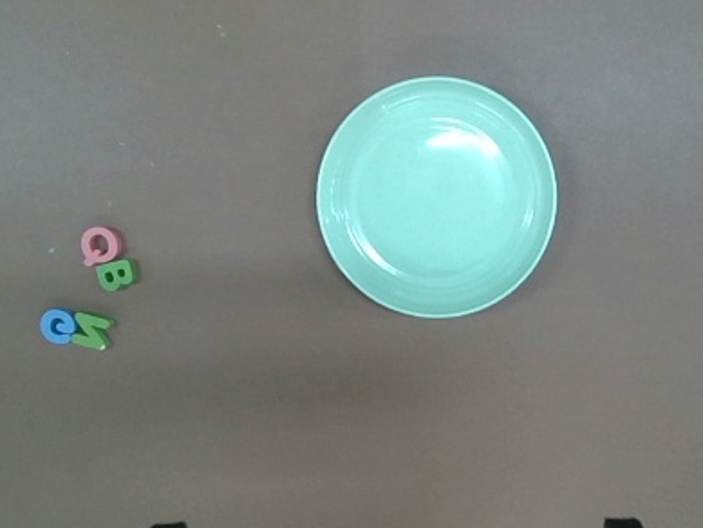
How far from the camera would you say the spot at 78,277 is? -> 26.0 in from the camera.
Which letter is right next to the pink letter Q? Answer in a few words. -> The letter B
Camera-to-mint green plate at 436,198 range? -> About 23.5 in from the camera.
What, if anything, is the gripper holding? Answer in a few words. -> Nothing
Estimate the distance from the camera to the spot at 163,438. -> The depth is 26.3 in.
How much distance separates the camera from the spot at 250,56? -> Roughly 23.9 in.
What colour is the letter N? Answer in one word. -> Green
